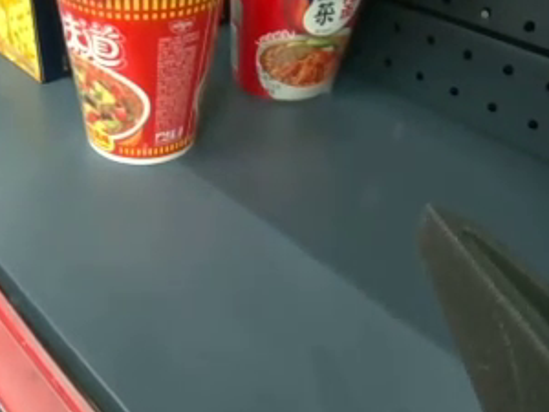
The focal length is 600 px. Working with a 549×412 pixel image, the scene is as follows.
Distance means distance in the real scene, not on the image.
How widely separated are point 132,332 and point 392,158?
19.8 cm

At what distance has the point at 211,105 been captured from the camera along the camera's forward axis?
1.351ft

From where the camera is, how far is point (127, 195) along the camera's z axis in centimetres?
33.8

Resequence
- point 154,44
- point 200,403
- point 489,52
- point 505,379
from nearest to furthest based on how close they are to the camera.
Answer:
point 505,379 < point 200,403 < point 154,44 < point 489,52

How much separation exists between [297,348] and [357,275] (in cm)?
5.6

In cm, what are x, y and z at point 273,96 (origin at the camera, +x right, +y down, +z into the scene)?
(-0.3, -7.5, 42.3)

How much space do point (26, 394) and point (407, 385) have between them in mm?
173

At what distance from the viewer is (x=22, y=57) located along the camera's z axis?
42.0cm

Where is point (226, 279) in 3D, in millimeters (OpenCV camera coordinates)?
(-25, 37, 299)

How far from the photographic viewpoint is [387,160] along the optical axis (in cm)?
38.2

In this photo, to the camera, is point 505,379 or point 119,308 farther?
point 119,308

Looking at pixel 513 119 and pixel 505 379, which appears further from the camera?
pixel 513 119

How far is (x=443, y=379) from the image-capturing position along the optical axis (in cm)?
27.2

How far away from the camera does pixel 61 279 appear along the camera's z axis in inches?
11.23

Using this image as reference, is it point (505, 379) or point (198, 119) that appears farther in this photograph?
point (198, 119)

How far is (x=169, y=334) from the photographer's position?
270 millimetres

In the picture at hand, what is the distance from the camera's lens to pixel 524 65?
400mm

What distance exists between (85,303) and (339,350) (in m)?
0.12

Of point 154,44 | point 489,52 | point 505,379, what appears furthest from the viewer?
point 489,52

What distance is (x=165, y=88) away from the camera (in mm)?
337

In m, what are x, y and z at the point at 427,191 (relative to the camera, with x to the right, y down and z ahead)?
(0.084, -0.008, 0.363)

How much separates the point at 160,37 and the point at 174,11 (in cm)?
1.5

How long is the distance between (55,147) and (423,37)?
0.25m
